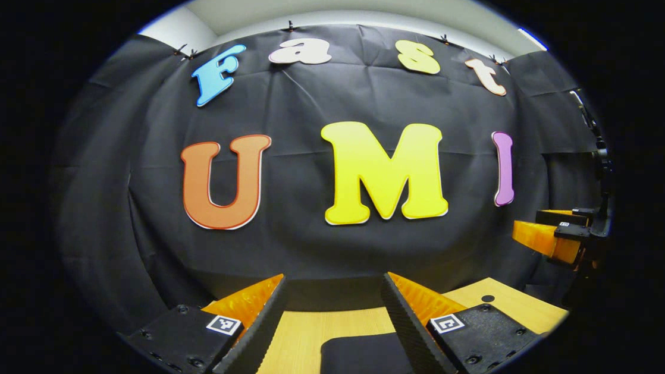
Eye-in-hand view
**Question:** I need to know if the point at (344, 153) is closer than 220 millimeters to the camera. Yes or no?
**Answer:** No.

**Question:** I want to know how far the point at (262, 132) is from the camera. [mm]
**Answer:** 443

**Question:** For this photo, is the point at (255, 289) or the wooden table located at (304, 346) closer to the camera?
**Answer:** point at (255, 289)

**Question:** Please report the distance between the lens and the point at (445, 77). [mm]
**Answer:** 478

